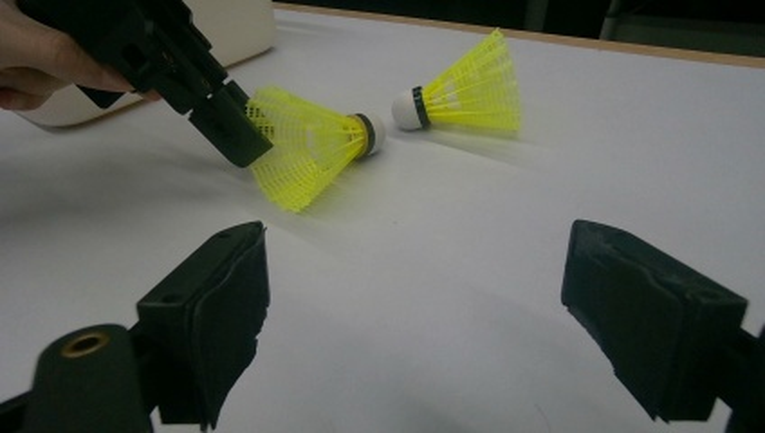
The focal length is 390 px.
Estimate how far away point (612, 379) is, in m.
0.134
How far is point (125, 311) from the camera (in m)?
0.166
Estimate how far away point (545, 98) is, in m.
0.303
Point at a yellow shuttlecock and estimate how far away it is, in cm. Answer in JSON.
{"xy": [320, 138], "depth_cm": 21.6}
